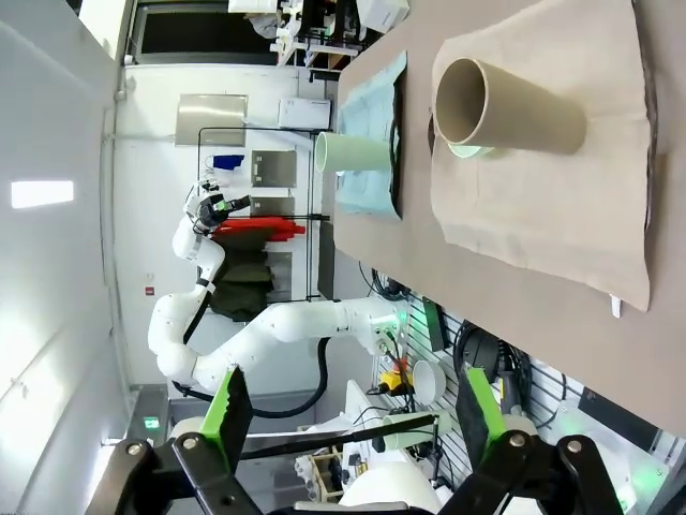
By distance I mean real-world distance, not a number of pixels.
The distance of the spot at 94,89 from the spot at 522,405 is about 3.97 m.
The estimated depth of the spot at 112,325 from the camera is 3.72 m.
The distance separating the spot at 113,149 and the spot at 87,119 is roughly 0.80 m.
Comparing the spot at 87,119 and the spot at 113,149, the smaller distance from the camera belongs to the spot at 87,119.
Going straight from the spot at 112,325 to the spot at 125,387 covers 0.85 m.
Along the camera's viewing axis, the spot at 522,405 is 0.65 m out.
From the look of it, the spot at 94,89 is 2.84 m from the camera.
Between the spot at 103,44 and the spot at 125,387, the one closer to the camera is the spot at 103,44.
